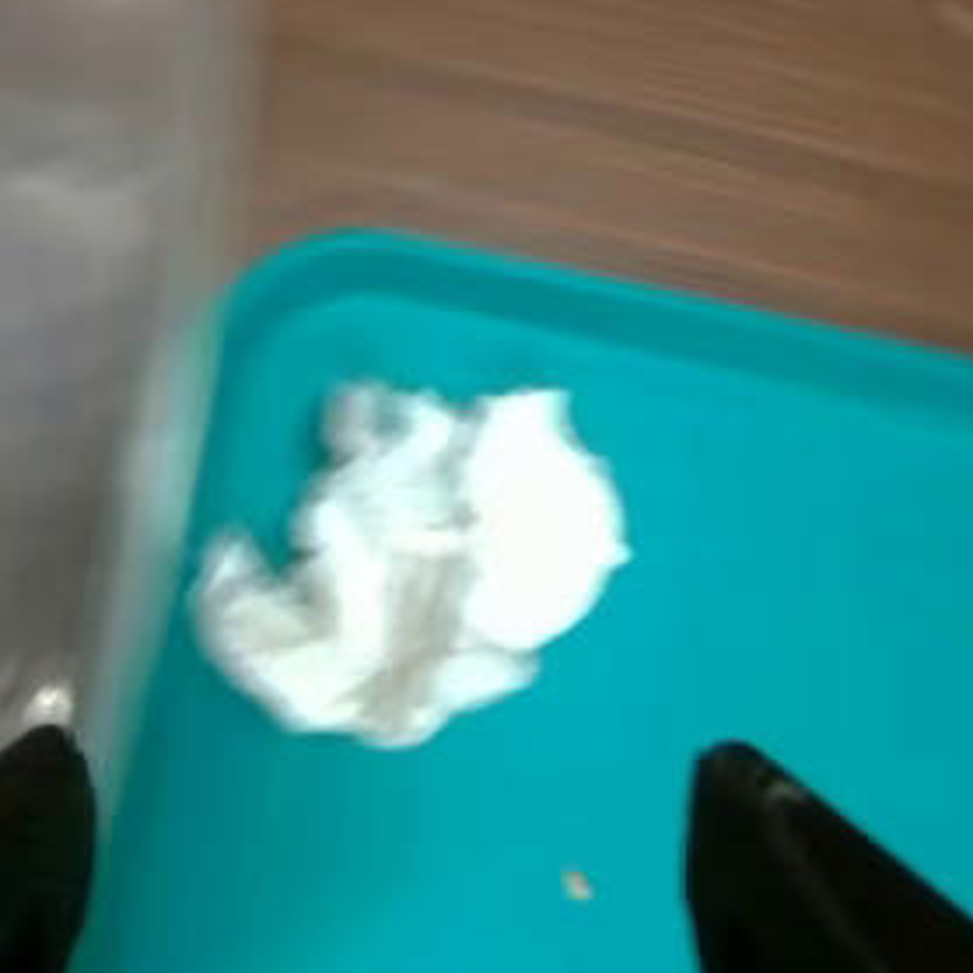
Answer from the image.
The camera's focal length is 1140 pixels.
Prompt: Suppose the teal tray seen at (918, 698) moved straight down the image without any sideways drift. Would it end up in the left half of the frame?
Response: No.

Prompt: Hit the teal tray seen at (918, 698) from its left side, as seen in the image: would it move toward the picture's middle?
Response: No.

